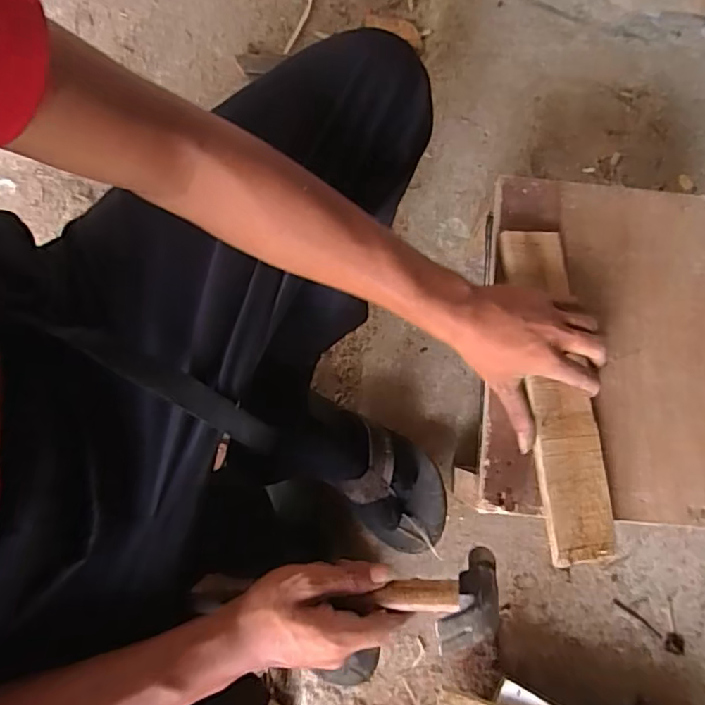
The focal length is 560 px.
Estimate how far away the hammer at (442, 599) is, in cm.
41.8
